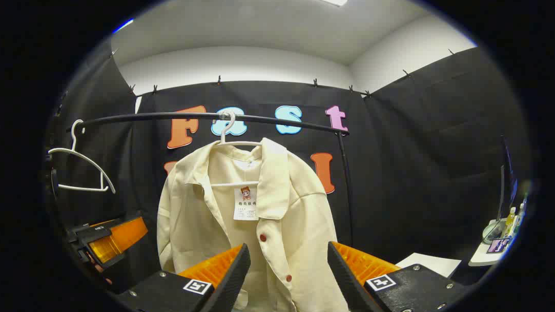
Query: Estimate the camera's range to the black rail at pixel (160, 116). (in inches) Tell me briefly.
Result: Looks like 12.7 inches.
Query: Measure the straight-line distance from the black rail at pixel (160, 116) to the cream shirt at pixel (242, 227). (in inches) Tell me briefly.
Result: About 14.2 inches.
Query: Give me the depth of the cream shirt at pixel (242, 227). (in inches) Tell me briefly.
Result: Close to 12.4 inches.
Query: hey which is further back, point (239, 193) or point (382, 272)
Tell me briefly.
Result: Point (239, 193), by depth.
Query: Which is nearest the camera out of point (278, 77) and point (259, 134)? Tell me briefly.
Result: I'd say point (259, 134).
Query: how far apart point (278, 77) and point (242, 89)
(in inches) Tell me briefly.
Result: ~36.8 inches
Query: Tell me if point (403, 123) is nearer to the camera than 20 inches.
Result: no
